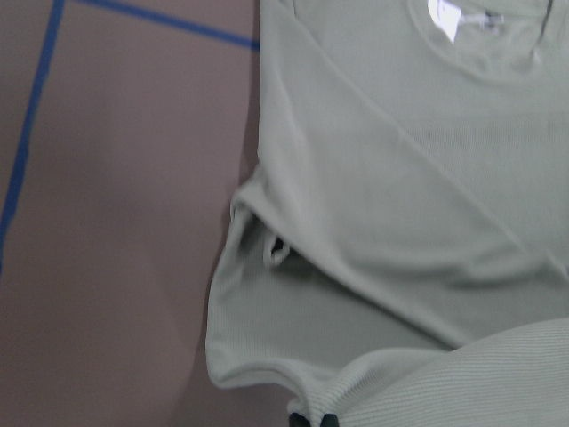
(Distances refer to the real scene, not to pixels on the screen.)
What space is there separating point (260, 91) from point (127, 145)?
133 mm

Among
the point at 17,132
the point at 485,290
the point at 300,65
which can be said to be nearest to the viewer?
the point at 17,132

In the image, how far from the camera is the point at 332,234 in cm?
40.0

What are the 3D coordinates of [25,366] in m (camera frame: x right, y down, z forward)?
(-0.210, 0.122, 0.333)

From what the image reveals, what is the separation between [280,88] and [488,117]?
232mm

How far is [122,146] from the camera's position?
366 millimetres

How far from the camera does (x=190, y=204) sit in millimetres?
374

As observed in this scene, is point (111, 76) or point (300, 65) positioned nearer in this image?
point (111, 76)

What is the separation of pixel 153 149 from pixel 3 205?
0.424 ft

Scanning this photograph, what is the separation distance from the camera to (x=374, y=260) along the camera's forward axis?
407mm

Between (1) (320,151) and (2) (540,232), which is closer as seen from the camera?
(1) (320,151)

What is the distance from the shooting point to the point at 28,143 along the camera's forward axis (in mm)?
349

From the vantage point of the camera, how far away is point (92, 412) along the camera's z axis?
341 millimetres

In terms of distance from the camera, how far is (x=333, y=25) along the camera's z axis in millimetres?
419

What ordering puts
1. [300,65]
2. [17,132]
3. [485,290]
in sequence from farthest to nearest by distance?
[485,290] > [300,65] > [17,132]

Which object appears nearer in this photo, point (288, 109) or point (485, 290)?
point (288, 109)

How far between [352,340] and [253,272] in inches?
4.53

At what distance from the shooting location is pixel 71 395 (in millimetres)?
339

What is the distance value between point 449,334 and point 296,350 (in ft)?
0.523

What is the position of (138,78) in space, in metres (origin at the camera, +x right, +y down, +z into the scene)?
(-0.133, -0.124, 0.374)

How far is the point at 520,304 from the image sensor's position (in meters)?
0.439

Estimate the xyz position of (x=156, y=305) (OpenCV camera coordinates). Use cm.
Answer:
(-11.1, 7.8, 35.9)

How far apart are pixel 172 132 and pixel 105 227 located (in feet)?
0.337
